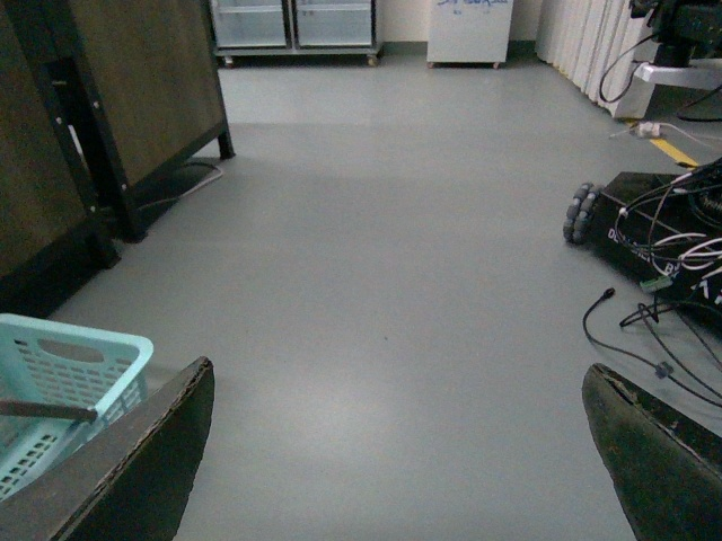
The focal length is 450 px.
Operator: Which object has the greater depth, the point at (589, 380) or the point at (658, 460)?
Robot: The point at (589, 380) is farther.
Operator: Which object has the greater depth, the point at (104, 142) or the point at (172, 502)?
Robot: The point at (104, 142) is farther.
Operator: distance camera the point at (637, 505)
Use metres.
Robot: 0.082 meters, roughly.
